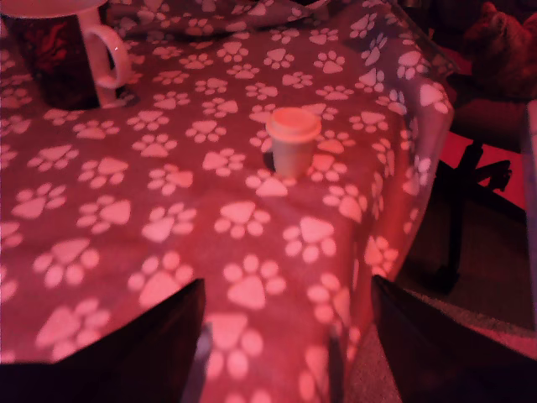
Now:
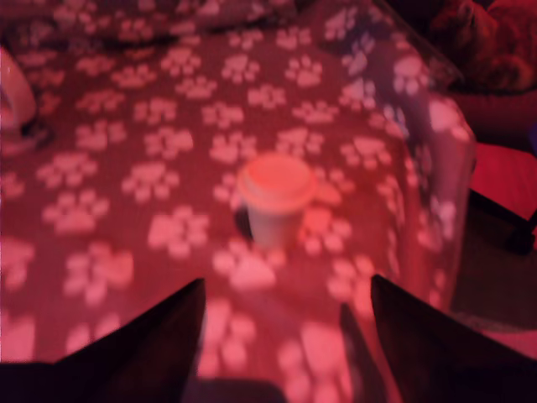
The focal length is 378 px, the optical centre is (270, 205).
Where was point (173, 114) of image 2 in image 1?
[224, 89]
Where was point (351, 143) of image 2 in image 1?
[359, 115]
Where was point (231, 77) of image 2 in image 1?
[270, 64]
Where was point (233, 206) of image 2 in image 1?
[263, 149]
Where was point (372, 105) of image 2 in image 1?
[380, 89]
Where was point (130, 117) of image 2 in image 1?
[192, 89]
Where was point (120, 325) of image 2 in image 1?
[184, 208]
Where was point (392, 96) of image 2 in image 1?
[395, 82]
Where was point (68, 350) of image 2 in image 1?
[151, 219]
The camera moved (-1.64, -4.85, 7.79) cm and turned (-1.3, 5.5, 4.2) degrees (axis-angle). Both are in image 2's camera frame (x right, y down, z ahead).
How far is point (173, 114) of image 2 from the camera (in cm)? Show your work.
Same point in image 1: (224, 89)
Lens distortion: small
Corrected for the turn = (224, 89) rotated by (1.3, -5.5, -4.2) degrees = (177, 83)
Shift in y = 83 - 114 = -31 px
Pixels from centre = 83 - 205 = -122 px
Depth = (focal length · move down - pixels from centre · move ahead) / shift = (378 · (-4.85) - (-122) · 7.79) / (-31) = (-1833.3 - (-950.38)) / (-31) = -882.92 / (-31) = 28.5 cm
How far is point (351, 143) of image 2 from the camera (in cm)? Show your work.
Same point in image 1: (359, 115)
Lens distortion: small
Corrected for the turn = (359, 115) rotated by (1.3, -5.5, -4.2) degrees = (315, 103)
Shift in y = 103 - 143 = -40 px
Pixels from centre = 103 - 205 = -102 px
Depth = (focal length · move down - pixels from centre · move ahead) / shift = (378 · (-4.85) - (-102) · 7.79) / (-40) = (-1833.3 - (-794.58)) / (-40) = -1038.72 / (-40) = 26.0 cm
